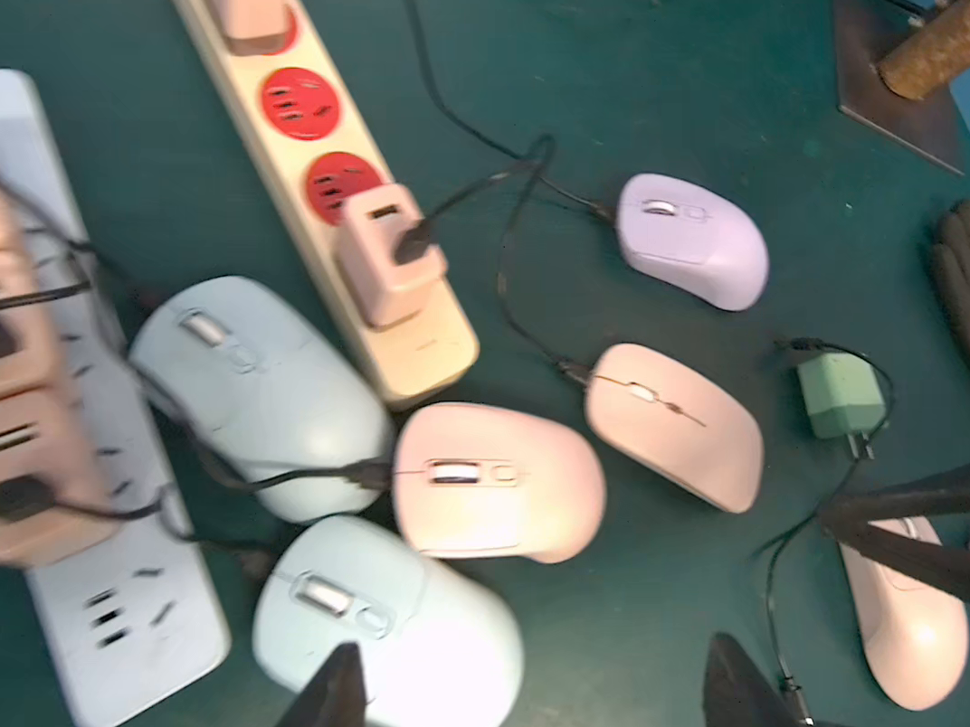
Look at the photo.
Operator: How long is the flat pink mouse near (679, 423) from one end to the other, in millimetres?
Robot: 107 mm
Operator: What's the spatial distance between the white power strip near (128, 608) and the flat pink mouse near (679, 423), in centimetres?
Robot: 23.6 cm
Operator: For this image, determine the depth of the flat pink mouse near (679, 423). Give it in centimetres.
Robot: 30.8 cm
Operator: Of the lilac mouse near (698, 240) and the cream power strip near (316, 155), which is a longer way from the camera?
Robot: the lilac mouse
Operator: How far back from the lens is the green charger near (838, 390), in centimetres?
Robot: 35.8 cm
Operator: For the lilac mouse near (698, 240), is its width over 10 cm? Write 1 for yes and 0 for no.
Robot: 0
